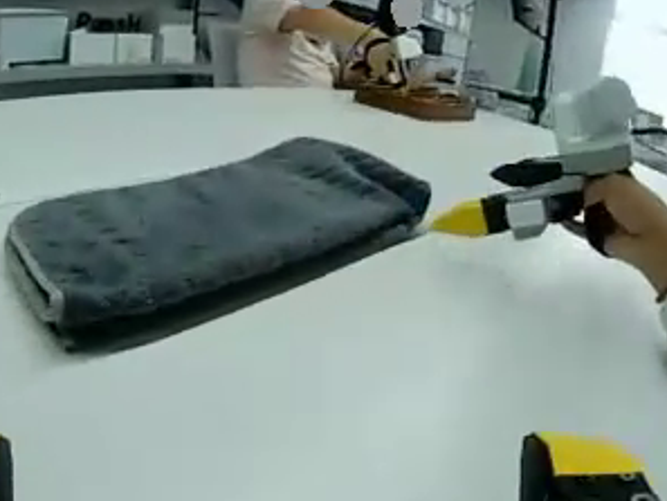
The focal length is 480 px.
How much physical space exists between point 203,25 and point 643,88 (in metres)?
5.11

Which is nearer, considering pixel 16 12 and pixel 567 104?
pixel 567 104

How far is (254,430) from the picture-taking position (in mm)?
204

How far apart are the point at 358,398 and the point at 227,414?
6.8 cm

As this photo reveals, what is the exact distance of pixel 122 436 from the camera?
181mm

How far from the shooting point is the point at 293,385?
0.24m

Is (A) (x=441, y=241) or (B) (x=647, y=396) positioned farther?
(A) (x=441, y=241)

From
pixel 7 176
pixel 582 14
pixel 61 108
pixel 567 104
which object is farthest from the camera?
pixel 582 14

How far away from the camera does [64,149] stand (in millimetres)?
536

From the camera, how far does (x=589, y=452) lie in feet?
0.31

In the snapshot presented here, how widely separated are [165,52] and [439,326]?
2551mm

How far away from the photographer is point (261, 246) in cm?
31.8

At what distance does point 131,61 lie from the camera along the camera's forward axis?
2.22m

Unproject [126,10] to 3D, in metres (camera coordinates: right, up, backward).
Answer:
(-1.212, 1.465, -2.413)

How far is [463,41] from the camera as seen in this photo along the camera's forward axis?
453.8cm

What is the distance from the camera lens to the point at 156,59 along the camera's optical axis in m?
2.38

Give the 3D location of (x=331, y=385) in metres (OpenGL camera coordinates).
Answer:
(0.000, -0.071, -0.243)

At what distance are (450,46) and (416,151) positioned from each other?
14.354 ft

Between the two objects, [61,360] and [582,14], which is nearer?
[61,360]

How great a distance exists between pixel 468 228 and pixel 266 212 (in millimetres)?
166

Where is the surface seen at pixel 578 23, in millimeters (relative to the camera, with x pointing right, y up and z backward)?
(3253, 2814, -5017)

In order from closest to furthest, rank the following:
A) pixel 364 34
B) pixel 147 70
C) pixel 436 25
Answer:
1. pixel 364 34
2. pixel 147 70
3. pixel 436 25

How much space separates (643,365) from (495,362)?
0.14m
